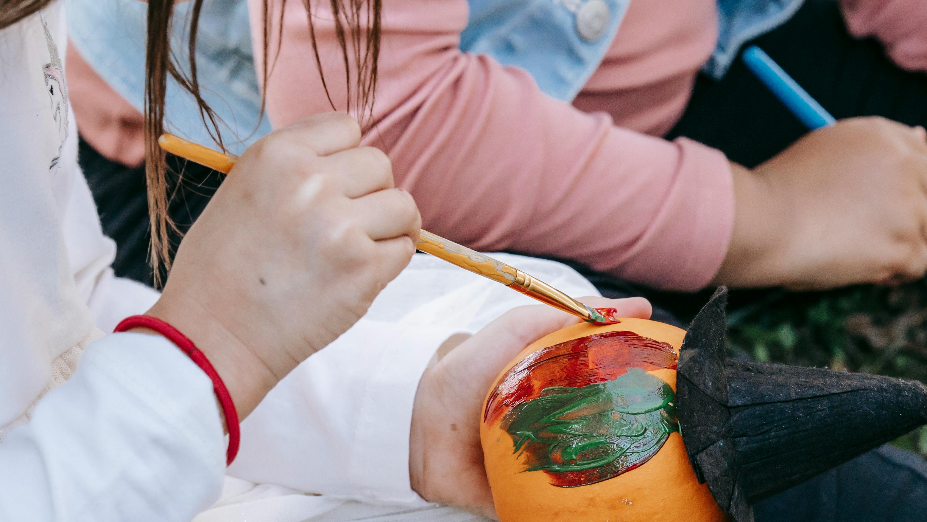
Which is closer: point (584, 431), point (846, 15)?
point (584, 431)
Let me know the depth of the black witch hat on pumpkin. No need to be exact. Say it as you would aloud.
six hundred thirty-four millimetres
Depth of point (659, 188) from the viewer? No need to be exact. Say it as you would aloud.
eight hundred thirty-two millimetres
